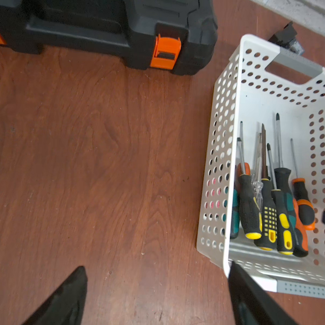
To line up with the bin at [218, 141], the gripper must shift right.
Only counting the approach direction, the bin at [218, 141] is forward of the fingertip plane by 0.18m.
